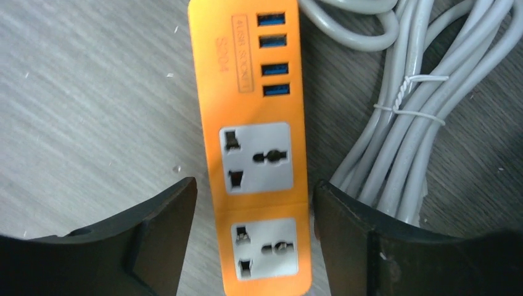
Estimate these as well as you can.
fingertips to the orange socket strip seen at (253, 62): 6.6 cm
